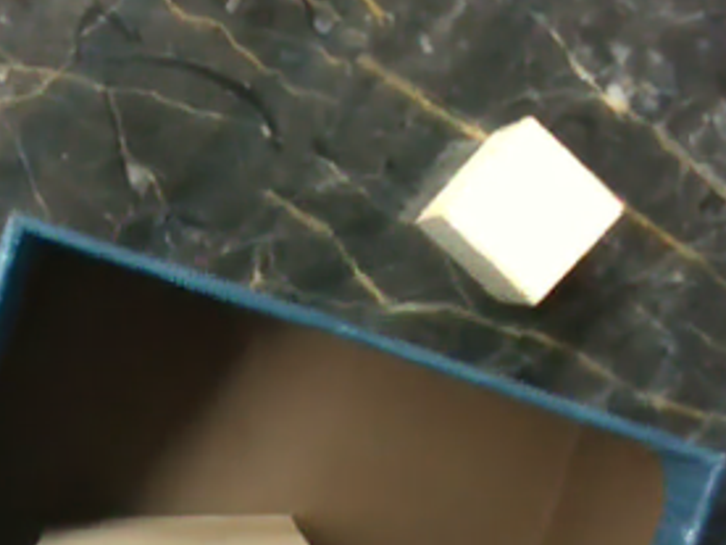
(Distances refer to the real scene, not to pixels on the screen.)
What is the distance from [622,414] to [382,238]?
0.088 m

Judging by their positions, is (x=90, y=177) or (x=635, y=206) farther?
(x=635, y=206)

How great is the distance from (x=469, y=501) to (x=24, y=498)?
0.130m

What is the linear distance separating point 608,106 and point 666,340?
70 mm

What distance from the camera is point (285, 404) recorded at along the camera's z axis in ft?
1.131

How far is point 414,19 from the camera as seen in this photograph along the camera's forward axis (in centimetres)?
34.7

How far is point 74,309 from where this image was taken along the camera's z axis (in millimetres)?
334

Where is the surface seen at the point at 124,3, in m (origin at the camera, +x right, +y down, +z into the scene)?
(-0.067, -0.077, 0.334)

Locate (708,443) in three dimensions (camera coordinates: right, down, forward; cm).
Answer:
(10.0, 5.0, 36.8)

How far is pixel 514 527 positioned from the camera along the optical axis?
1.172 feet

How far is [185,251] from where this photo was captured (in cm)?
34.1

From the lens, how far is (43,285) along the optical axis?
33.2 cm

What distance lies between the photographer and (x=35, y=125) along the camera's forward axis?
332mm

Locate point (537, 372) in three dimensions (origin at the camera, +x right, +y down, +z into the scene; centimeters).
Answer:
(5.1, 2.9, 35.9)

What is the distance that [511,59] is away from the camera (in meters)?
0.352

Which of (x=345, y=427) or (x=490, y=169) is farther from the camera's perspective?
(x=345, y=427)

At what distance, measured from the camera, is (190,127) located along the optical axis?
1.113 feet

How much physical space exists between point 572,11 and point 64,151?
5.93 inches

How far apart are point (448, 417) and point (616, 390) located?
5.1 cm

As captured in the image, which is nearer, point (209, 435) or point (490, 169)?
point (490, 169)

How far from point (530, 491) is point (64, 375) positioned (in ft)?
0.460
